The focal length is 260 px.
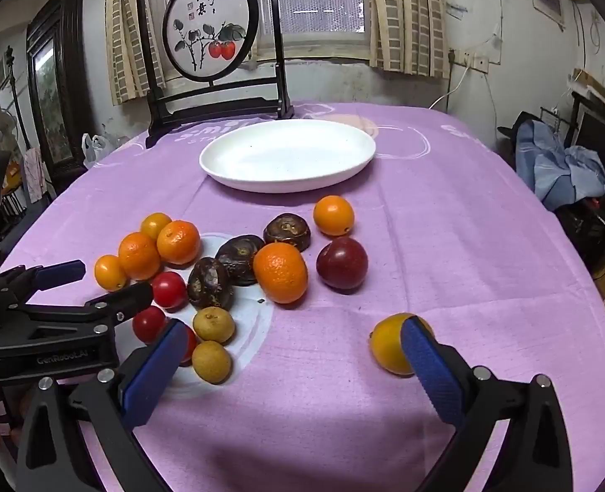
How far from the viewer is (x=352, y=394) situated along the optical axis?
0.449ft

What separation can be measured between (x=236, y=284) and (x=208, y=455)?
0.135 meters

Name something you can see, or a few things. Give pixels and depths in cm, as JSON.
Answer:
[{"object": "plum", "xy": [342, 265], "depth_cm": 18.1}, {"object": "lone kumquat", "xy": [390, 343], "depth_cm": 13.6}, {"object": "black-framed painted screen", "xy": [211, 53], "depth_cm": 43.2}]

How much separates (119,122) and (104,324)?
168.8cm

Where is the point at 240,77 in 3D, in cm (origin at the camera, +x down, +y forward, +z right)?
(-79.5, 99.6, -28.5)

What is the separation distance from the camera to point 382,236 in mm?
242

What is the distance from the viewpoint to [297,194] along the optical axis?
30.4cm

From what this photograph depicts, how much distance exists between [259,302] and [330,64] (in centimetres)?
112.8

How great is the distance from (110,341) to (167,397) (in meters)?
0.076

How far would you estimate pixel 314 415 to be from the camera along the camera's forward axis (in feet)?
0.422

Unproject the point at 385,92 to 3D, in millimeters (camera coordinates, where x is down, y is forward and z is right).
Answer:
(-699, 972, 383)

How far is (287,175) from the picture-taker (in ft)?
1.091

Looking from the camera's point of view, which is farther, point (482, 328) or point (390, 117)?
point (390, 117)

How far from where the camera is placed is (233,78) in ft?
3.275

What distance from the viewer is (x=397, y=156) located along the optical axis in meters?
0.364

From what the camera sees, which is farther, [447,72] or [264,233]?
[447,72]

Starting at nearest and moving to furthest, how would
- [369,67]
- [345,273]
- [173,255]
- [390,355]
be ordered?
[390,355] < [345,273] < [173,255] < [369,67]

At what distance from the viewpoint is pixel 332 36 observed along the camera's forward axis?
2.766 ft
